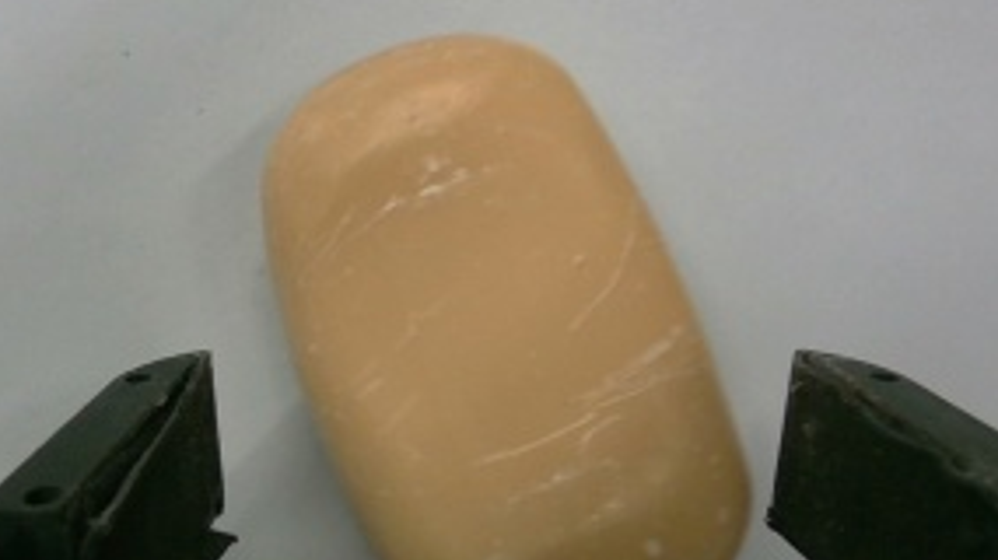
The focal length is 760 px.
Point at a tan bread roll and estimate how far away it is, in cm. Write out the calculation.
Pixel: (502, 341)
Endpoints: (318, 426), (679, 281)
Size in the image = √((679 − 318)² + (426 − 281)²) = 389 px
Real size ≈ 5.3 cm
Depth = focal length × real size / size in the image = 760 × 5.3 / 389 = 10.4 cm
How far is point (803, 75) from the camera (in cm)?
14.5
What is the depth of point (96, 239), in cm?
12.7
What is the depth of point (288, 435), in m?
0.127
